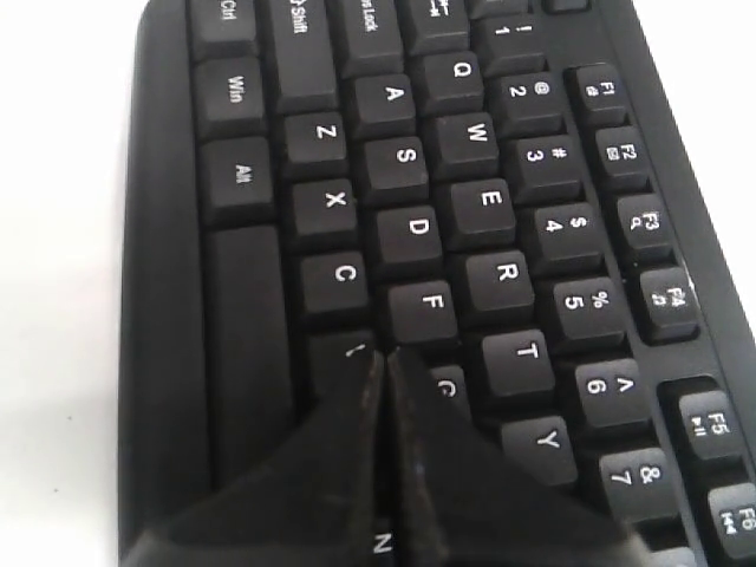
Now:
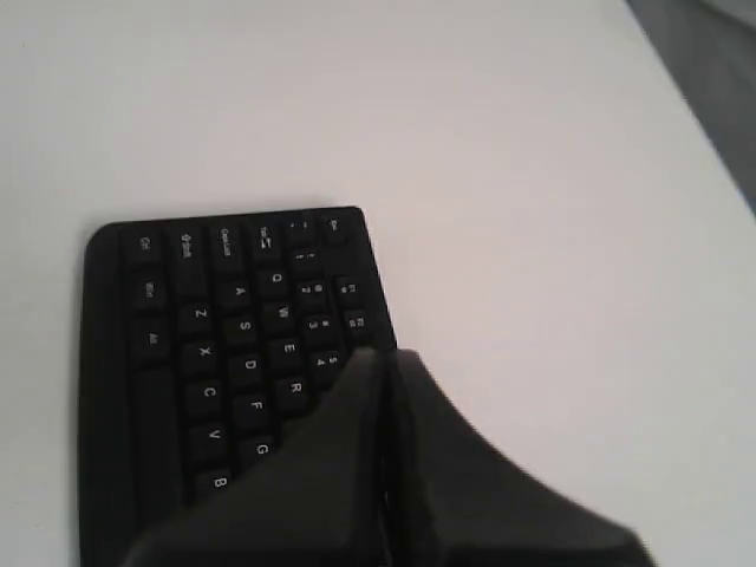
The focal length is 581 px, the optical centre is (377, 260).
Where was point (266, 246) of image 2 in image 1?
[440, 12]
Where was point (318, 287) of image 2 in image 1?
[541, 87]
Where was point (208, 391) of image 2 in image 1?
[342, 272]
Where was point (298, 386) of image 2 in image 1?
[511, 270]
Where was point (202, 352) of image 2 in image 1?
[331, 201]
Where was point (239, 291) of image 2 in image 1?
[393, 93]
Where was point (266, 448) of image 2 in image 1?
[454, 384]
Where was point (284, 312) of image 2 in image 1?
[477, 132]
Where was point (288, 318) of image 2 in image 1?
[487, 143]
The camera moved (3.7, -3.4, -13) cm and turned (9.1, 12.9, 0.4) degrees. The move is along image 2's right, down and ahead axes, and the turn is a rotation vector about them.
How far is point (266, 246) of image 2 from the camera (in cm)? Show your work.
Same point in image 1: (440, 12)
Lens distortion: small
With the camera's turn undone = (440, 12) rotated by (-9.1, -12.9, -0.4) degrees = (307, 115)
Parallax in y = 115 - 246 = -131 px
Pixels from centre = 115 - 260 = -145 px
Depth = (focal length · move down - pixels from centre · move ahead) / parallax = (581 · (-3.4) - (-145) · (-13)) / (-131) = (-1975.4 - 1885) / (-131) = -3860.4 / (-131) = 29.5 cm
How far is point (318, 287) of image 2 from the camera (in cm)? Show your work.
Same point in image 1: (541, 87)
Lens distortion: small
With the camera's turn undone = (541, 87) rotated by (-9.1, -12.9, -0.4) degrees = (402, 188)
Parallax in y = 188 - 287 = -99 px
Pixels from centre = 188 - 260 = -72 px
Depth = (focal length · move down - pixels from centre · move ahead) / parallax = (581 · (-3.4) - (-72) · (-13)) / (-99) = (-1975.4 - 936) / (-99) = -2911.4 / (-99) = 29.4 cm
